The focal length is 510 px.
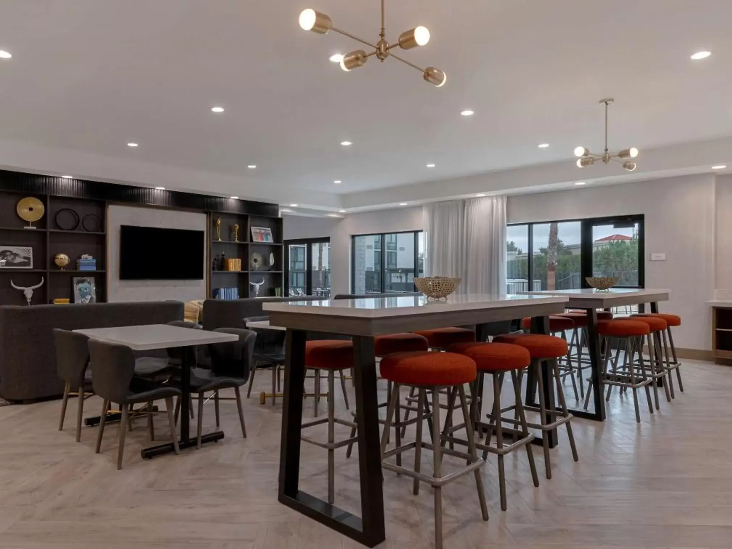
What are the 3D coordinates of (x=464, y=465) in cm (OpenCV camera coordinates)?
(57, 112, 304)

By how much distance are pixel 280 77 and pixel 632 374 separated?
3.93 meters

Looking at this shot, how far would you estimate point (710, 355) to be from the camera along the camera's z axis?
7.23 meters

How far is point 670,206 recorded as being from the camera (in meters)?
7.56

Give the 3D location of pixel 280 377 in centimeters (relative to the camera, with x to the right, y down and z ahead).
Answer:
(-96, 115, 558)

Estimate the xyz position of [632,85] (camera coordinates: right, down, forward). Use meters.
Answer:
(2.22, -1.59, 4.72)

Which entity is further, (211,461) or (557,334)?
(557,334)

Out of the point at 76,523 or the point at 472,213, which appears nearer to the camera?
the point at 76,523

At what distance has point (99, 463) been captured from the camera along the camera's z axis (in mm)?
2858

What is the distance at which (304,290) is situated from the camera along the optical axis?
487 inches

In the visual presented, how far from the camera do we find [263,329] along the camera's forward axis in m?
4.04

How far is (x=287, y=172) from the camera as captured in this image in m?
8.14

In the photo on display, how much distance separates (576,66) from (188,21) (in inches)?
115

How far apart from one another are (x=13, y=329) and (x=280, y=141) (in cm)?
365

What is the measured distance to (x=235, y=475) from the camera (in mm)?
2778

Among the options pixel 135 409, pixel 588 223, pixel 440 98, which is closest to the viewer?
pixel 135 409

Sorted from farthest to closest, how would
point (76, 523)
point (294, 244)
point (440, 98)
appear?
point (294, 244) > point (440, 98) > point (76, 523)

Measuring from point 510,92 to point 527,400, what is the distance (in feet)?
8.77

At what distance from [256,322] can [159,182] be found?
4432 mm

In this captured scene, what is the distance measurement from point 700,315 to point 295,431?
6825 millimetres

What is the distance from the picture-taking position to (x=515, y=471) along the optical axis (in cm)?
303

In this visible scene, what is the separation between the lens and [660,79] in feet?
15.1
